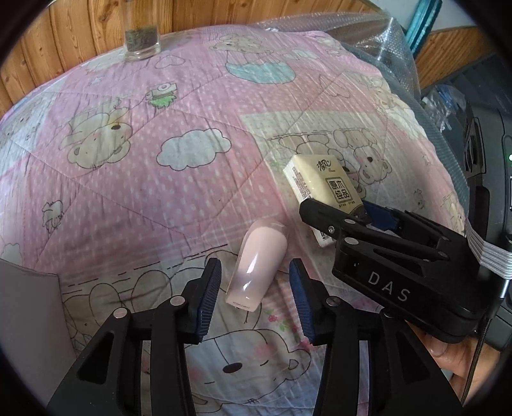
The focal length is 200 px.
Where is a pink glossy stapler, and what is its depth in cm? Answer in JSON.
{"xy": [257, 263], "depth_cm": 12.0}
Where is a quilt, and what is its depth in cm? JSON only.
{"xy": [191, 179], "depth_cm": 15.4}
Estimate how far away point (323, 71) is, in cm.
27.7
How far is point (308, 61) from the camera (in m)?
0.28
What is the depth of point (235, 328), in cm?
11.9
